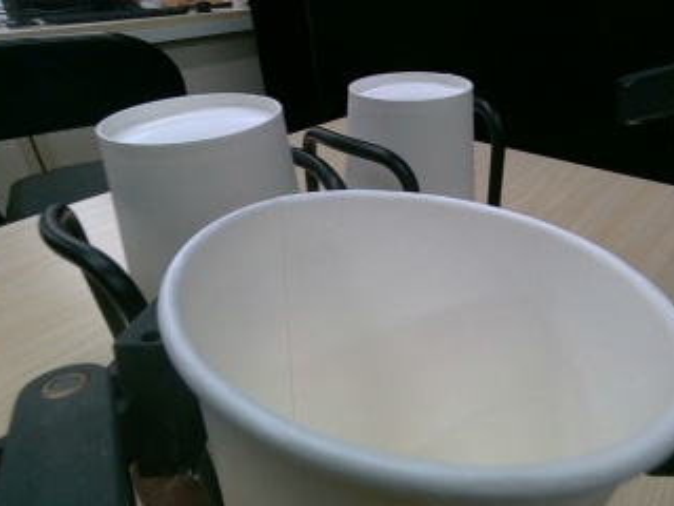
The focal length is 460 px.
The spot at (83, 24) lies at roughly 1.336 meters from the camera.
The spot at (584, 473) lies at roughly 0.044 meters from the camera.
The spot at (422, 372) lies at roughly 0.103 meters from the camera.
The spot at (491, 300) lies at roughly 0.096 meters from the camera.
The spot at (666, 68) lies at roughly 0.213 meters from the camera.
